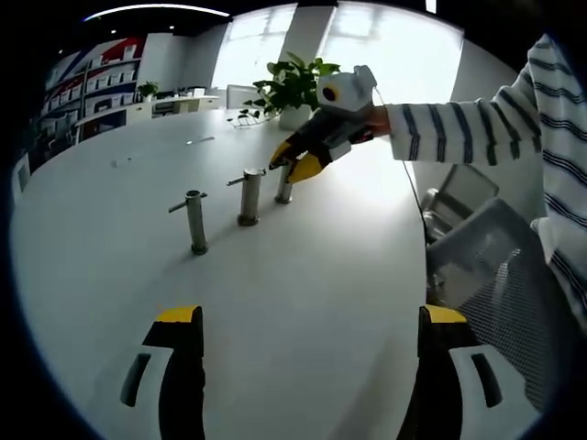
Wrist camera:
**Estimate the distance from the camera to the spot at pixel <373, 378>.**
Approximately 11.3 cm.

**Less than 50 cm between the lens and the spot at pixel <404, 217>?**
Yes.

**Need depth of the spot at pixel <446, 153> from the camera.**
Approximately 23.7 cm.

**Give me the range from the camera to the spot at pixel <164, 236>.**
Approximately 17.0 cm.

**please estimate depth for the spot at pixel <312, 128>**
Approximately 26.7 cm.

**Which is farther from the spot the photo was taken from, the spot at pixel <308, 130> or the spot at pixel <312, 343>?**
The spot at pixel <308, 130>.

